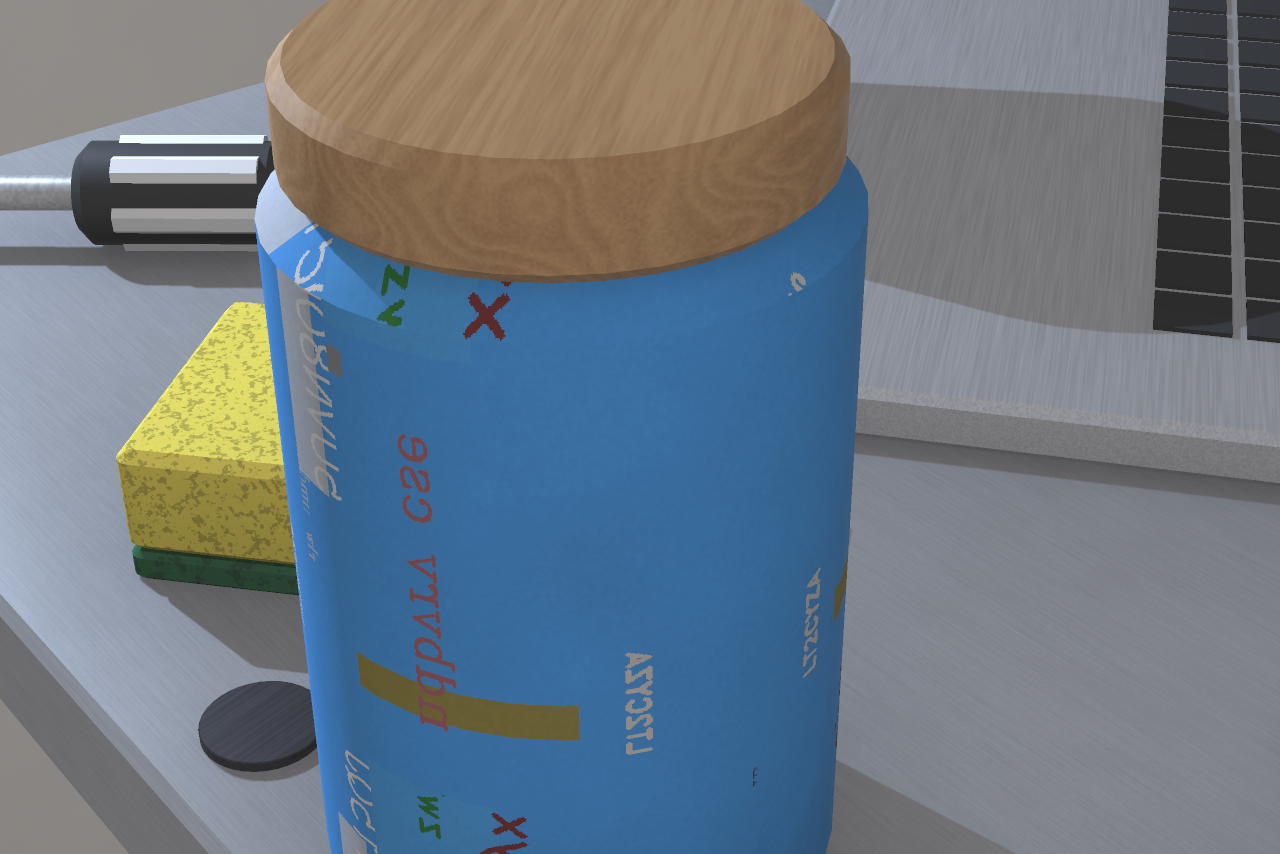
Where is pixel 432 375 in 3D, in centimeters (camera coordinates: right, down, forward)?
(-2.3, -0.6, 22.8)

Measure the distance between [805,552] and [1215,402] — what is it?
168 millimetres

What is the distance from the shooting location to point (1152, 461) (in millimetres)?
394

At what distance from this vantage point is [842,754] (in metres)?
0.328

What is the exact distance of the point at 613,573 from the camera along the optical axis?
24.0 cm

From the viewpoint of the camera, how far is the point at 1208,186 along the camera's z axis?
47.7 cm

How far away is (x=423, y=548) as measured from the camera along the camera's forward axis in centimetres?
24.2

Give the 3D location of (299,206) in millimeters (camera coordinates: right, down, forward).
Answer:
(-40, -26, 236)

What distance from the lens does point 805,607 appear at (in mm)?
262

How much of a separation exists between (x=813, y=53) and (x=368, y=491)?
0.245ft

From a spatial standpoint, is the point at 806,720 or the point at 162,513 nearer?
the point at 806,720

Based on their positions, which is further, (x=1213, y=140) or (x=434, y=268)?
(x=1213, y=140)

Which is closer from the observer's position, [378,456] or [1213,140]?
[378,456]

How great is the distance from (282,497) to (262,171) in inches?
5.31

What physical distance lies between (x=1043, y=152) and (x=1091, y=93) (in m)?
0.041

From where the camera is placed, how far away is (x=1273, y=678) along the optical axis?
34.3cm

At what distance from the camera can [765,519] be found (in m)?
0.246

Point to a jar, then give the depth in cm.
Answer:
(567, 417), 22.8 cm
